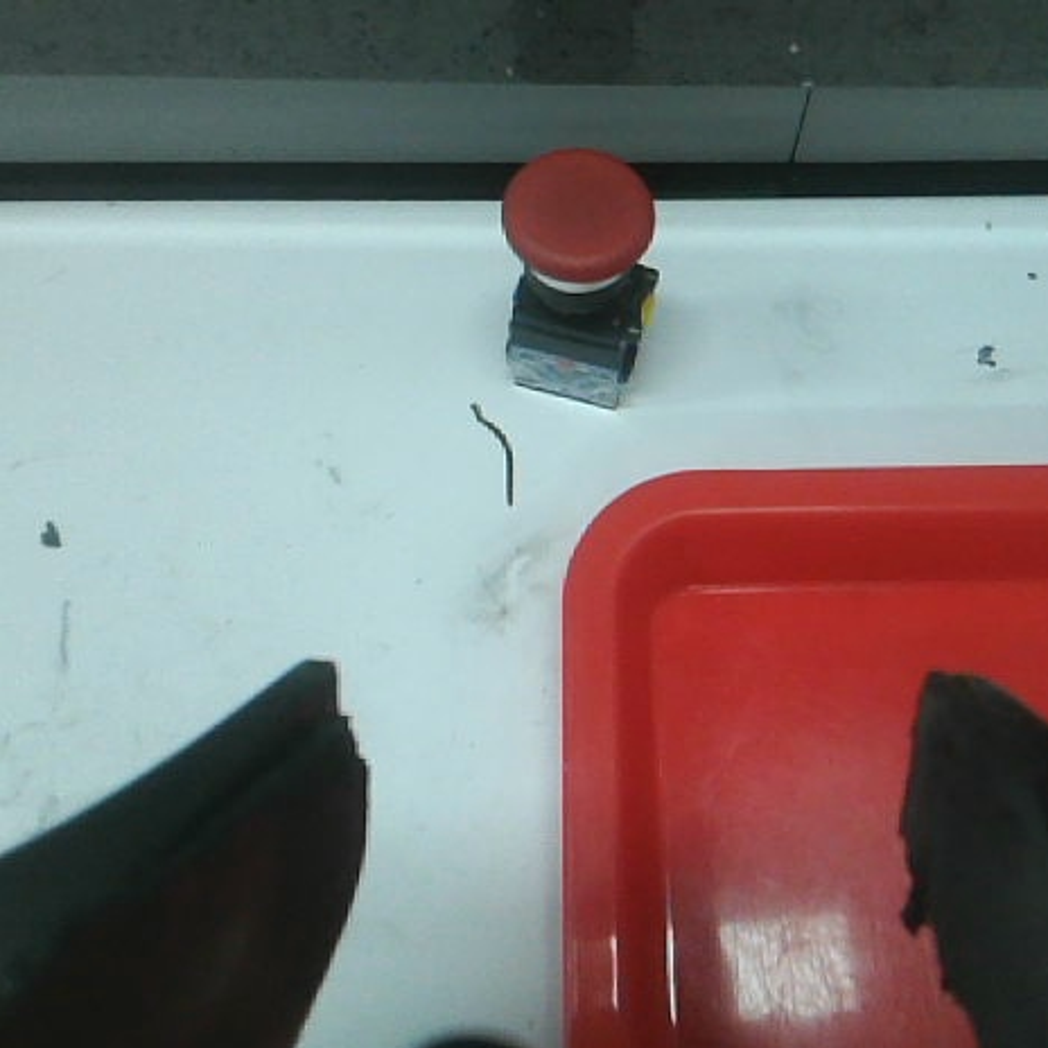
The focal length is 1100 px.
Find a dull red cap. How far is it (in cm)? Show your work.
Location: (574, 204)
Endpoints: (504, 215), (653, 215)
Apparent span = 653 - 504 = 149 px
Real span ≈ 3.7 cm
Distance = focal length × real span / apparent span = 1100 × 3.7 / 149 = 27.3 cm
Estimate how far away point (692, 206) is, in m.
0.368
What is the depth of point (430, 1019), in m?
0.267
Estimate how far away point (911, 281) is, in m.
0.359
